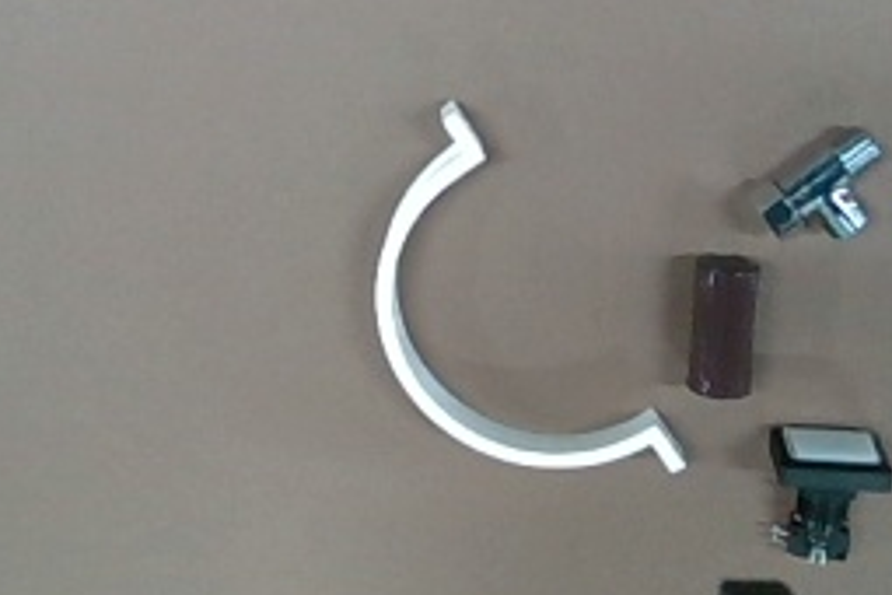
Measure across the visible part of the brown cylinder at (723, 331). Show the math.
True span ≈ 6.4 cm
Edges: (719, 397), (728, 258)
Apparent span = √((728 − 719)² + (397 − 258)²) = 139 px
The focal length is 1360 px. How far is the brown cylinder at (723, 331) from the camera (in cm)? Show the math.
Depth = focal length × true span ÷ apparent span = 1360 × 6.4 ÷ 139 = 62.6 cm
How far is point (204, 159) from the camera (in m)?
0.640
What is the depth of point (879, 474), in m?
0.608
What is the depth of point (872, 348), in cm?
63.0
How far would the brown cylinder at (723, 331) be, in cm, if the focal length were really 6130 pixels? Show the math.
Depth = focal length × true span ÷ apparent span = 6130 × 6.4 ÷ 139 = 282.2 cm
